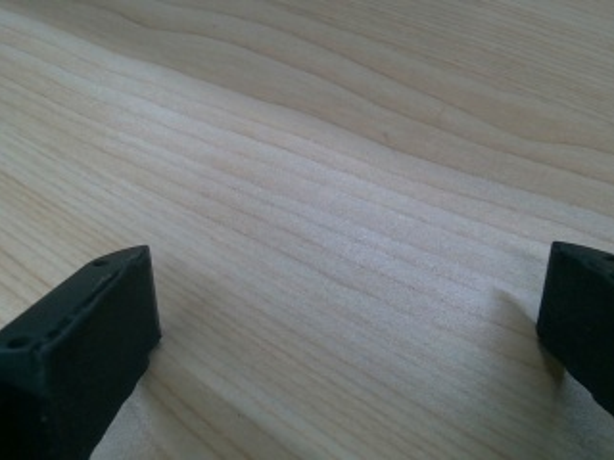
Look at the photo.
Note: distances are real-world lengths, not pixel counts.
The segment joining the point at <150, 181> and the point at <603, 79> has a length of 14.8 cm.
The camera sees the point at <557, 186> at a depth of 11.7 cm.
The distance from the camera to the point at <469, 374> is 9.4 cm.
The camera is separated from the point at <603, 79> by 13.5 cm.
